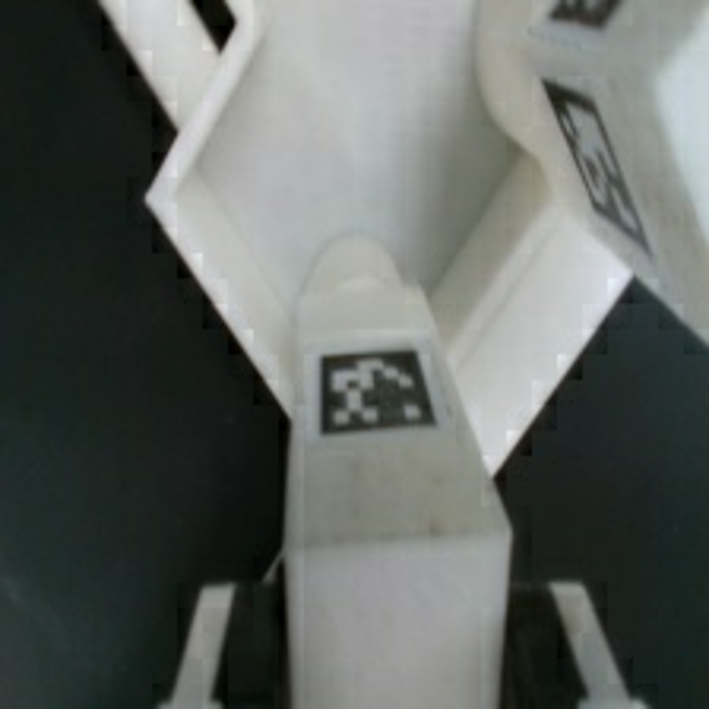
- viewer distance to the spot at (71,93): 13.5 cm
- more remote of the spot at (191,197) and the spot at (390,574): the spot at (191,197)
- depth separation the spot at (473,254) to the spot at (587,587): 4.1 cm
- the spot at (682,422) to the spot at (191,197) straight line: 16.4 cm
